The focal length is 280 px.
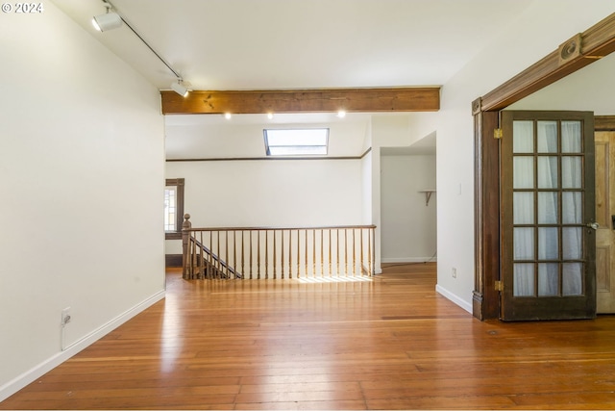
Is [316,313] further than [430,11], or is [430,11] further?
[316,313]

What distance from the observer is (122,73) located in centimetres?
279

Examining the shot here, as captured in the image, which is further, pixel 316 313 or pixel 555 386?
pixel 316 313

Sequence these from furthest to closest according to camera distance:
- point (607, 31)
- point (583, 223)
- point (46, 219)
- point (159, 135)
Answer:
point (159, 135) → point (583, 223) → point (46, 219) → point (607, 31)

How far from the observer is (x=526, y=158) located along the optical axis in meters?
2.69

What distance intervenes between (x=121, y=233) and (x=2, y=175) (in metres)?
1.17

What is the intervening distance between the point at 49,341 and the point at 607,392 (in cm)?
360

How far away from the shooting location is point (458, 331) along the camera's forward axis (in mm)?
2506

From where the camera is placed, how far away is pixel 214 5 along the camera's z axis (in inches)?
80.1

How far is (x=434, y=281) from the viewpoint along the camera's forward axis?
423cm

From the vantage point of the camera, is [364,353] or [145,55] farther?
[145,55]

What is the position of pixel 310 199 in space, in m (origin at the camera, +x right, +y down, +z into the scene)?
(0.07, -0.12, 6.09)

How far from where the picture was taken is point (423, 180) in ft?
18.6

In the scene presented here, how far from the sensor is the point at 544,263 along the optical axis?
2.69 m

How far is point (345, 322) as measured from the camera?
9.00 feet

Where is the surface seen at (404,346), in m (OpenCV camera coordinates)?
(0.77, 1.12, 2.24)

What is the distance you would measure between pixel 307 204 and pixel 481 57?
403 centimetres

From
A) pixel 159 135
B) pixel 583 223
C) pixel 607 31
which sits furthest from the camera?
pixel 159 135

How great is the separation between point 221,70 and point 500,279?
350 cm

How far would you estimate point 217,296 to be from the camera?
3615 mm

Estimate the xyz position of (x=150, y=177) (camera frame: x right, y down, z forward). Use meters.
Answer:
(-1.82, -0.32, 3.28)

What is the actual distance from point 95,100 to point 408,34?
2747 mm

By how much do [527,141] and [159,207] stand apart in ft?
13.2
